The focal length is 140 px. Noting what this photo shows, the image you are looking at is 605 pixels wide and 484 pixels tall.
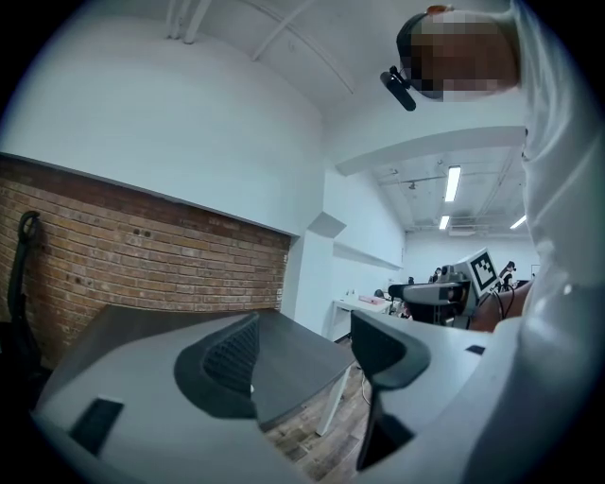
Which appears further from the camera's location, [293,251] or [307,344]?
[293,251]

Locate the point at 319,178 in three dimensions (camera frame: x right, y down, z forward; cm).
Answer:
(15.0, -56.6, 117.1)

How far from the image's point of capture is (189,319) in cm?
64.9

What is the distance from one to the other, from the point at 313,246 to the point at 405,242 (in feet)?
18.02

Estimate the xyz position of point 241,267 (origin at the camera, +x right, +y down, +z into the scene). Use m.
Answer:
(-0.456, 0.179, 1.008)

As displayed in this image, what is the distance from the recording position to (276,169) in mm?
1046

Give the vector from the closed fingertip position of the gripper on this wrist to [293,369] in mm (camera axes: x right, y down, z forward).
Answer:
(-46, 464, 362)

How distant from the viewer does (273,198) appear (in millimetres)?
1041

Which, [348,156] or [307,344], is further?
[348,156]

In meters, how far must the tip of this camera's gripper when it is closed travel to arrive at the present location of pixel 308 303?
1.21

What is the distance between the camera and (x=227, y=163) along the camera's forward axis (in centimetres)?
78.4

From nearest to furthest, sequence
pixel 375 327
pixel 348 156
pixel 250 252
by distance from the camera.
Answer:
1. pixel 375 327
2. pixel 250 252
3. pixel 348 156

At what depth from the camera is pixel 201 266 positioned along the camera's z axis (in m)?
0.81

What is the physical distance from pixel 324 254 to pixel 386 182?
8.160 ft

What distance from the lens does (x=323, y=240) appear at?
135.6 centimetres

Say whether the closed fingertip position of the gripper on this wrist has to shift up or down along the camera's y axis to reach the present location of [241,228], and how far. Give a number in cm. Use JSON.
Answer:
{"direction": "up", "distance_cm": 16.4}

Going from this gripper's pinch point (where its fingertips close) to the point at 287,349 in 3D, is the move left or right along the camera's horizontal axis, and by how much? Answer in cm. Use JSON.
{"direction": "left", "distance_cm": 8.2}

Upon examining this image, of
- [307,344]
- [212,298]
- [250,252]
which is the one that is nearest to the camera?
[307,344]

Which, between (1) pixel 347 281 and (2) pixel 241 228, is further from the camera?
(1) pixel 347 281

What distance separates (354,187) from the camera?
6.463ft

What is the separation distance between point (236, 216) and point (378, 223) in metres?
2.66

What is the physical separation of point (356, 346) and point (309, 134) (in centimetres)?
173.8

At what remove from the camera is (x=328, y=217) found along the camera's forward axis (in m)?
1.19

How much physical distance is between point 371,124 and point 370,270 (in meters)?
2.46

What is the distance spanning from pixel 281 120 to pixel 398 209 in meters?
4.05

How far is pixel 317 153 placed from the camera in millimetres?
1383

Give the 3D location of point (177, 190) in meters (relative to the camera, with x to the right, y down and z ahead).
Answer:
(-0.682, -0.287, 0.602)
